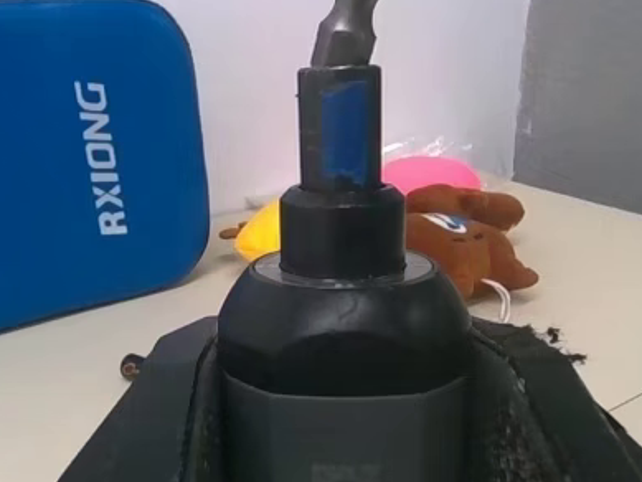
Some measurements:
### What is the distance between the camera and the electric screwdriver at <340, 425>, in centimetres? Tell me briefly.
The electric screwdriver at <340, 425> sits about 7.8 centimetres away.

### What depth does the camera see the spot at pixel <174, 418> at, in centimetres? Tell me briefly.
7.0 centimetres, roughly.

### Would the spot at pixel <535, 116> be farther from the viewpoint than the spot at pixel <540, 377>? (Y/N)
Y

